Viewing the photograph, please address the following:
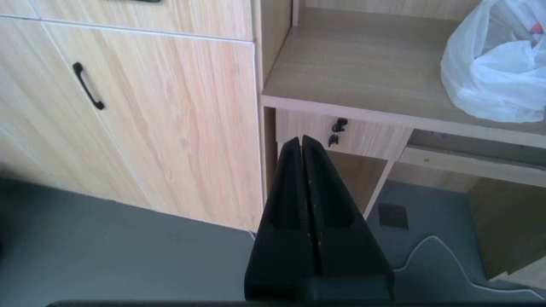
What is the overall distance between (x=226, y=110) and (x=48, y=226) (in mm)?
957

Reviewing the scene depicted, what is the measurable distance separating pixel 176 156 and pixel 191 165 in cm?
4.6

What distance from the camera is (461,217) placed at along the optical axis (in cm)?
109.1

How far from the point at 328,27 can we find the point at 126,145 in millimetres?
618

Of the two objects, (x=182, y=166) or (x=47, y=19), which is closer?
(x=47, y=19)

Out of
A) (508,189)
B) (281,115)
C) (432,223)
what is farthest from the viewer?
(432,223)

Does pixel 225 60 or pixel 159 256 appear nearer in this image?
pixel 225 60

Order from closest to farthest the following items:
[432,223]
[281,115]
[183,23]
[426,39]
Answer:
1. [183,23]
2. [281,115]
3. [426,39]
4. [432,223]

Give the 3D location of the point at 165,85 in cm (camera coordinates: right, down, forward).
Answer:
(-22.0, -14.8, 56.7)

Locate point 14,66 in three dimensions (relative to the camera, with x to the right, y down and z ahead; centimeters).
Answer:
(-58.2, -20.6, 62.2)

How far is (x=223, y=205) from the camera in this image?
0.883 m

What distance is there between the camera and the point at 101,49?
53.3 cm

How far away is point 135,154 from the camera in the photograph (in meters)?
0.780

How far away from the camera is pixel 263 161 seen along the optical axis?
0.692 m

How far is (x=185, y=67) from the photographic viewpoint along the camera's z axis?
1.723 feet

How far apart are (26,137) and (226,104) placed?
709 mm

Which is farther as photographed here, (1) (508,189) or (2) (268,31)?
(1) (508,189)

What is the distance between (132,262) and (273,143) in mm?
683

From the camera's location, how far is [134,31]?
49.0cm

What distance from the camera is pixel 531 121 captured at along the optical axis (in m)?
0.497

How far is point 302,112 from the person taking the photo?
1.839ft

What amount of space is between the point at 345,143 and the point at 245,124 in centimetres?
22.0

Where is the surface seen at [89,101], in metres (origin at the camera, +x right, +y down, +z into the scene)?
(-0.435, -0.135, 0.652)
